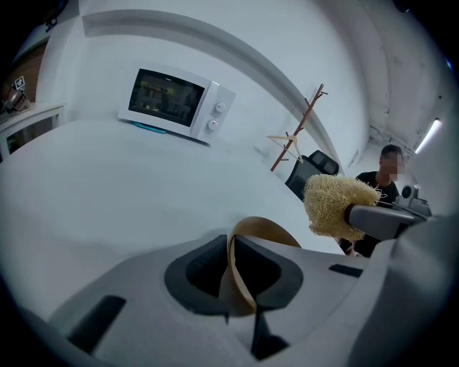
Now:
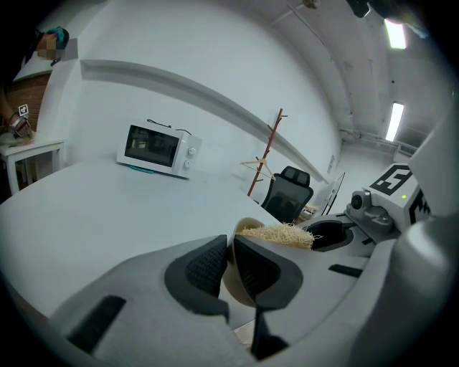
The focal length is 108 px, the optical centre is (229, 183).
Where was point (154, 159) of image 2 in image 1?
[167, 115]
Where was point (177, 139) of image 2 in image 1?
[202, 89]
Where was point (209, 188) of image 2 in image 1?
[235, 160]
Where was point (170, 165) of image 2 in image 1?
[188, 123]
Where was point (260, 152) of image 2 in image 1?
[291, 128]
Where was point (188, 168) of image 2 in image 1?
[211, 130]
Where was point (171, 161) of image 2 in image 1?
[189, 119]
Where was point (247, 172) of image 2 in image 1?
[271, 148]
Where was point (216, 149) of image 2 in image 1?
[242, 116]
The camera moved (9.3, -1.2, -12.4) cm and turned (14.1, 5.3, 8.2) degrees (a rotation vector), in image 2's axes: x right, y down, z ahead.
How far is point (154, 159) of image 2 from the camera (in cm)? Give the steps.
Match in image 1: (167, 115)
Lens distortion: too large to triangulate
Depth ≈ 49.0 cm
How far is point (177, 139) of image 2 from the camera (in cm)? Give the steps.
Match in image 1: (202, 89)
Lens distortion: too large to triangulate
Depth ≈ 50.4 cm
